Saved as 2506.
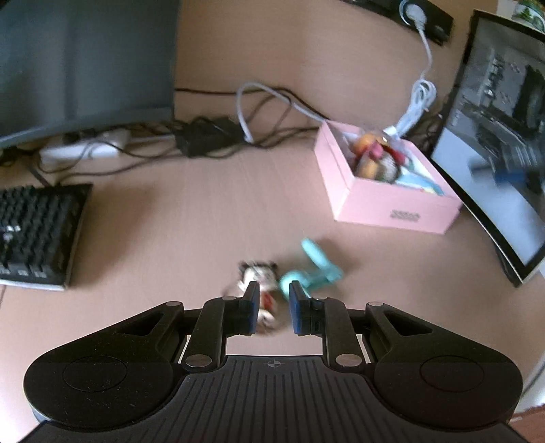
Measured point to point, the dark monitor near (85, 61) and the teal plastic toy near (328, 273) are 38.1 centimeters apart.
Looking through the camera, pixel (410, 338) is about 6.5 centimeters away.
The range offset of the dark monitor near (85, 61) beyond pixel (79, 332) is 3.1 centimeters.
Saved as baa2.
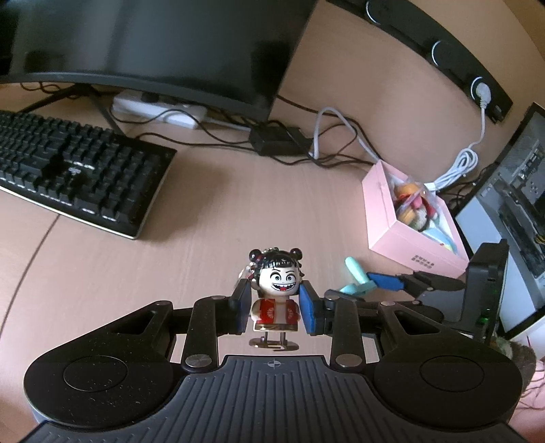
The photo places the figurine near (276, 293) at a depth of 12.6 centimeters.
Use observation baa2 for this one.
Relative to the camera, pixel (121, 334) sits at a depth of 6.5 centimeters.
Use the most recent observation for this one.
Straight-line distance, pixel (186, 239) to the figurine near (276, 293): 17.6 centimeters.
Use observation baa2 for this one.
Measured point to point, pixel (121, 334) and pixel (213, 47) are 33.3 centimeters apart.
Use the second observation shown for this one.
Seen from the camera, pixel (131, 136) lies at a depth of 35.2 centimeters.
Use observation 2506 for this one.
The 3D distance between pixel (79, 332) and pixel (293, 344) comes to 19.5 centimeters.
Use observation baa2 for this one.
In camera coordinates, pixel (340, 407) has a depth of 4.5 centimeters.
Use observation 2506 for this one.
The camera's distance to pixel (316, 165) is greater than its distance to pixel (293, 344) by 22.2 centimeters.
